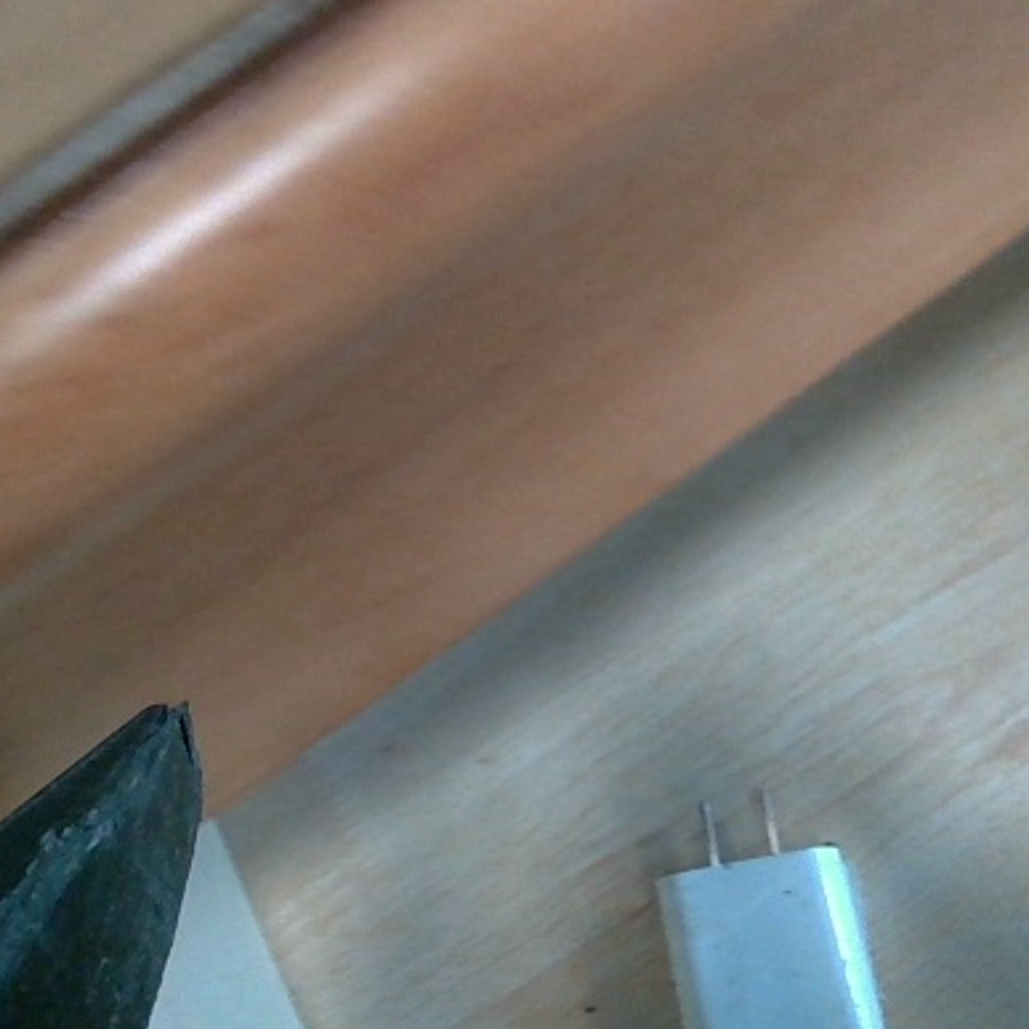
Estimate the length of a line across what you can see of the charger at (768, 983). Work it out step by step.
True size: about 3.8 cm
Opposite edges: (678, 1000), (869, 964)
Apparent size = sqrt((869 - 678)^2 + (1000 - 964)^2) = 194 px
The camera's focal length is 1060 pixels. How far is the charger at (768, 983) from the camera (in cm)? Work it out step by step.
Distance from the camera = focal length * true size / apparent size = 1060 * 3.8 / 194 = 20.8 cm
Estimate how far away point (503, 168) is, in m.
0.075
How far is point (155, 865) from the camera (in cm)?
9.3
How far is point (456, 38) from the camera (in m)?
0.070
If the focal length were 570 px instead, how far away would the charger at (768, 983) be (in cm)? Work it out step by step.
Distance from the camera = focal length * true size / apparent size = 570 * 3.8 / 194 = 11.2 cm
